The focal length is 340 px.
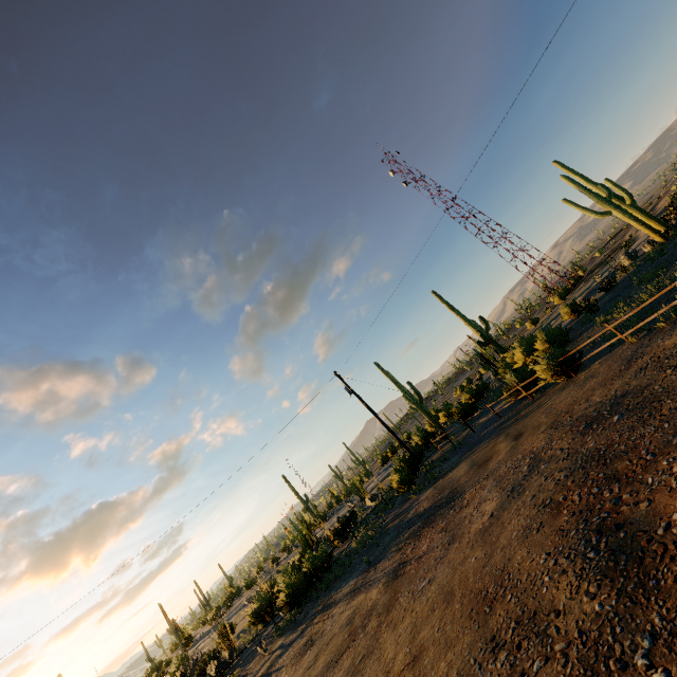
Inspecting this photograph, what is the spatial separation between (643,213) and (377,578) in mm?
30555

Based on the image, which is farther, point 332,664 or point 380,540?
point 380,540

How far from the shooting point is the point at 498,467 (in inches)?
431

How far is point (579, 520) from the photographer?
17.3ft

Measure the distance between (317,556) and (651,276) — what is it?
2243cm

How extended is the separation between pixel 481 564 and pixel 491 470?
17.5 ft

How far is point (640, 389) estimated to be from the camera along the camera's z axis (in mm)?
7621

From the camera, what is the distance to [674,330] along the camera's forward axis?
9.07 metres

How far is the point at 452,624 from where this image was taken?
18.7 ft

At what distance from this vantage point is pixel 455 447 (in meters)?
19.3

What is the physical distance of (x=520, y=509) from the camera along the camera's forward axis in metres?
7.05

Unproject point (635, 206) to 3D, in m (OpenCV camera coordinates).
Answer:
(22.05, -9.79, 25.16)

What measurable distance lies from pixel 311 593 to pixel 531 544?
1591 cm

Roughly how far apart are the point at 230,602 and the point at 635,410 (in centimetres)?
7962

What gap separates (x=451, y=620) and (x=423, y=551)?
4.29m

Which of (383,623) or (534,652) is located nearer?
(534,652)

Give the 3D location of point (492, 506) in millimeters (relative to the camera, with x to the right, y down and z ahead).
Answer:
(3808, 4148, 8375)

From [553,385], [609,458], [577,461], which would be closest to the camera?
[609,458]

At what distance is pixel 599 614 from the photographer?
3688mm

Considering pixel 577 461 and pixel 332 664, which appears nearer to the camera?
pixel 577 461

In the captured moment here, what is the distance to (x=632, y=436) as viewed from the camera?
611 centimetres

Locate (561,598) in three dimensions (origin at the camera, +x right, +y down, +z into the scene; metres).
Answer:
(2.81, 3.28, 4.27)

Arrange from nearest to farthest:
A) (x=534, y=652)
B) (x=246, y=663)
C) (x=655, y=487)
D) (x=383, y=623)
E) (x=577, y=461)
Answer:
(x=534, y=652) → (x=655, y=487) → (x=577, y=461) → (x=383, y=623) → (x=246, y=663)
